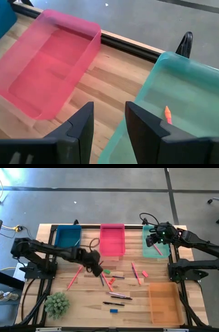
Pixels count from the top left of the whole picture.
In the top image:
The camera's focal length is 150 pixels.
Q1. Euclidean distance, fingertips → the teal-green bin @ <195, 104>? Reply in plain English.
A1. The separation between the fingertips and the teal-green bin @ <195, 104> measures 27.8 centimeters.

